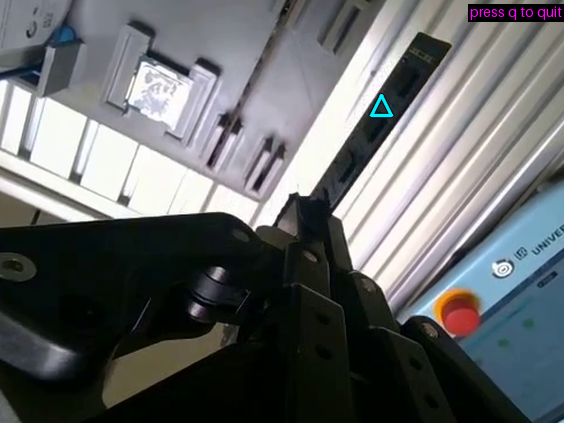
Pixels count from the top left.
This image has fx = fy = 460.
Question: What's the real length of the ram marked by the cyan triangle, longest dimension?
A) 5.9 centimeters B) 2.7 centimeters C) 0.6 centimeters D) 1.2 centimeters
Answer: A

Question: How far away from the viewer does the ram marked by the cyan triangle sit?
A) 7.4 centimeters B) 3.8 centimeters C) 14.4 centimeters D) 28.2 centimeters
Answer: C

